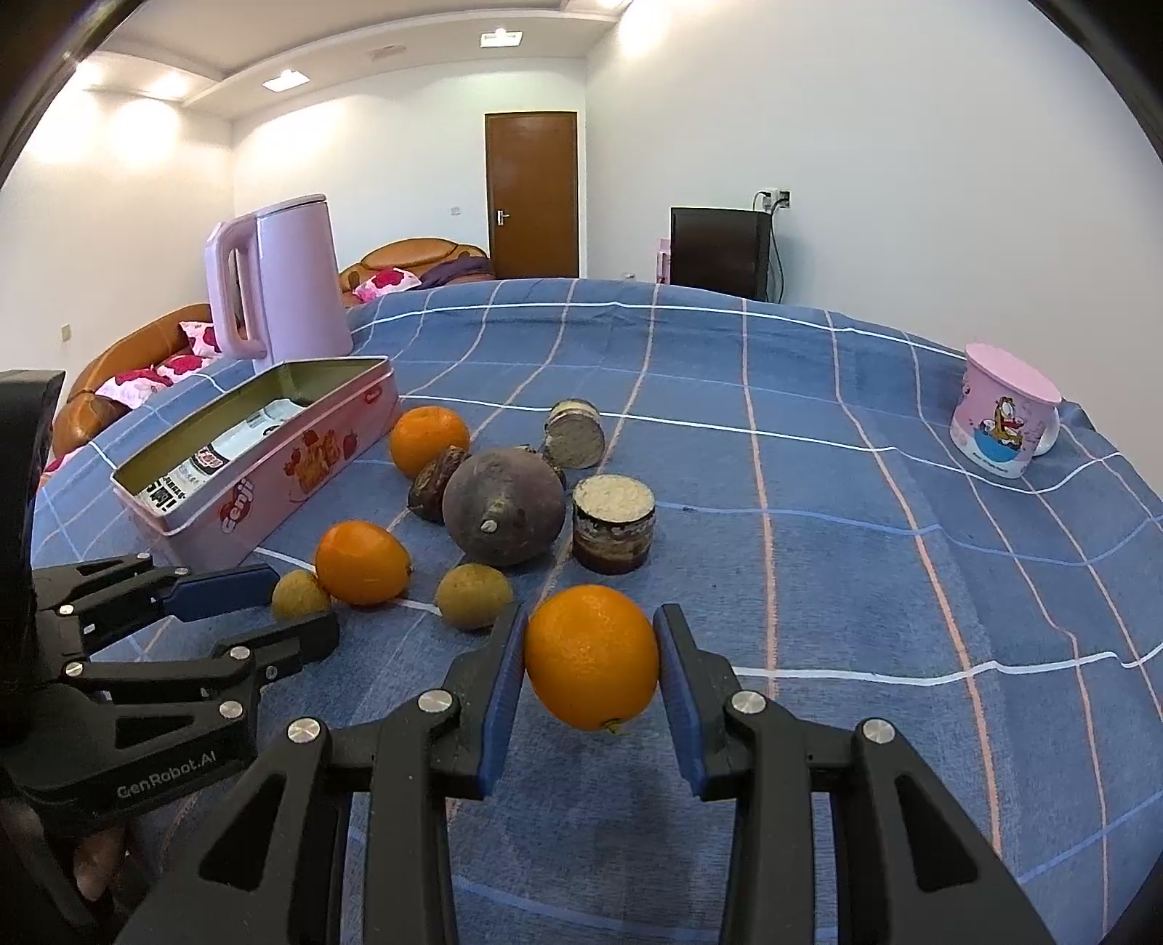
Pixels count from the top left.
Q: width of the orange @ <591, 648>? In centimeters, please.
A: 3.2 centimeters
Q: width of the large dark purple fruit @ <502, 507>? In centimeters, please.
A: 4.7 centimeters
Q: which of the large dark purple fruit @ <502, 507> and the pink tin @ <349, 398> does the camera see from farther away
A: the pink tin
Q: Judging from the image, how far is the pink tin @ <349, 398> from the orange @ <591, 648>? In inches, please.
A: 9.2 inches
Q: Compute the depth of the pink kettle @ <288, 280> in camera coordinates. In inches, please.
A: 14.3 inches
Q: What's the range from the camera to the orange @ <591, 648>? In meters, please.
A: 0.097 meters
